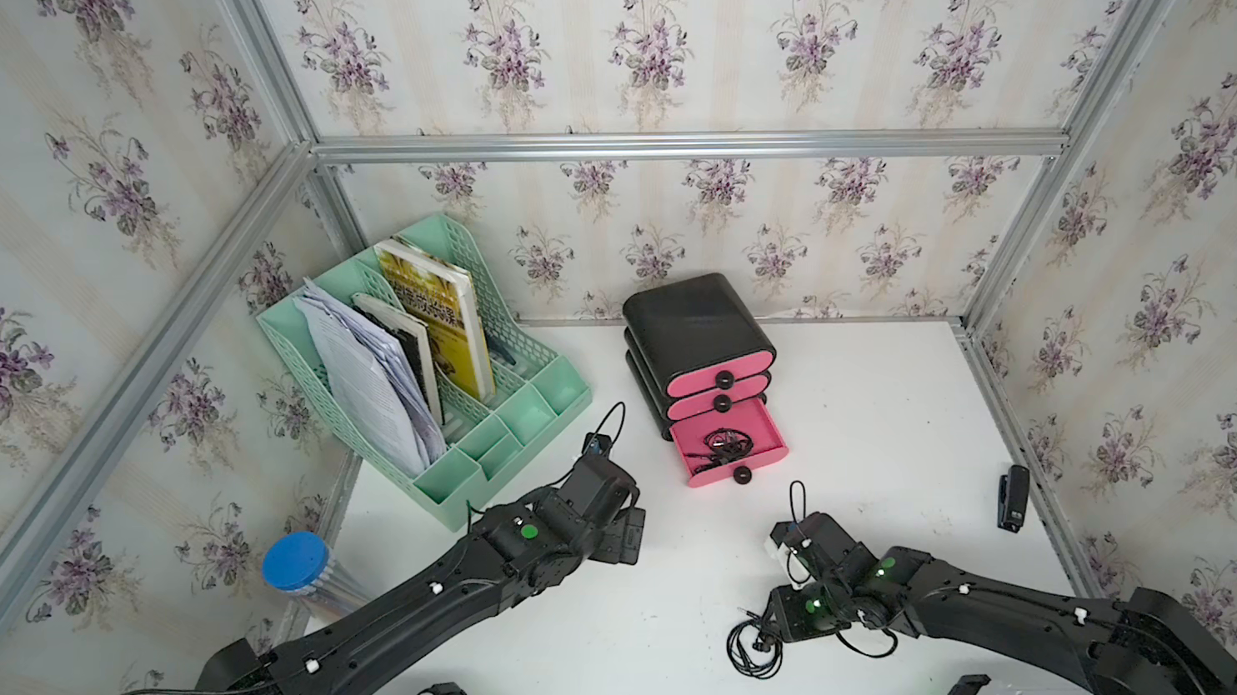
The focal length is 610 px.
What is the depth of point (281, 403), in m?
0.930
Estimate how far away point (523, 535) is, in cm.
55.7
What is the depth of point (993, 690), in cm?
64.0
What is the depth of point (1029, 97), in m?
0.934
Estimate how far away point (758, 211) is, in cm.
109.5
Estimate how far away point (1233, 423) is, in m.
0.731
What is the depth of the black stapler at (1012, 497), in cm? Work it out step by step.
Edges: (1010, 530), (1015, 464)
Real size ≈ 10.5 cm
Size in the image = √((1015 − 1010)² + (530 − 464)²) = 66 px
Distance = focal length × real size ÷ size in the image = 610 × 10.5 ÷ 66 = 97.0 cm
